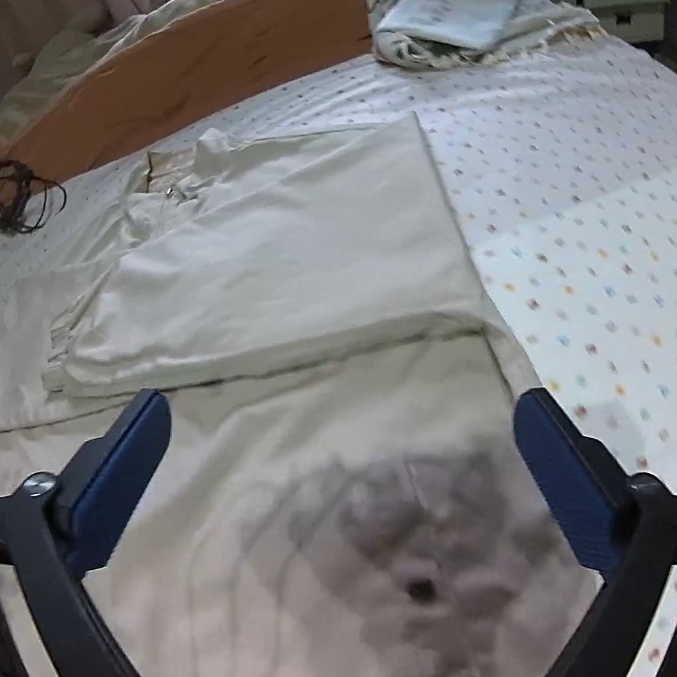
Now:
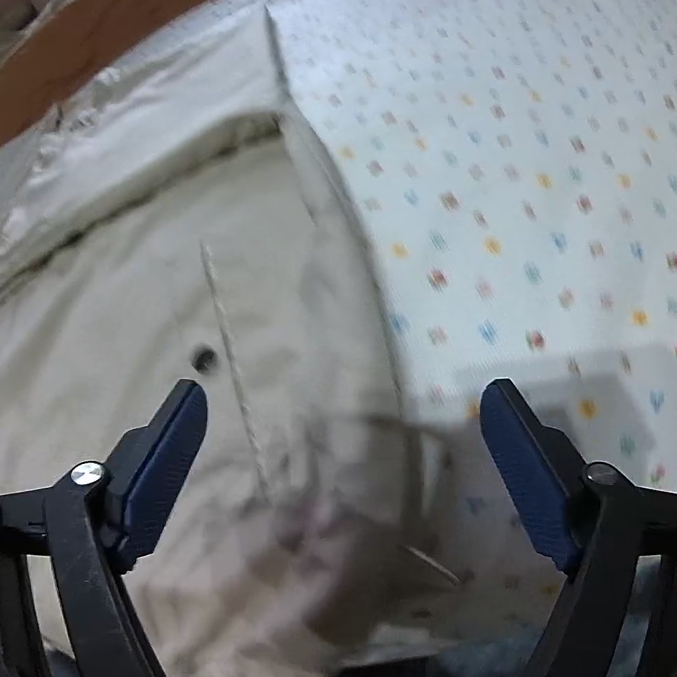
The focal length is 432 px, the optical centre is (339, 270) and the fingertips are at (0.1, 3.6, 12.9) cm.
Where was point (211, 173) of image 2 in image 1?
[397, 359]
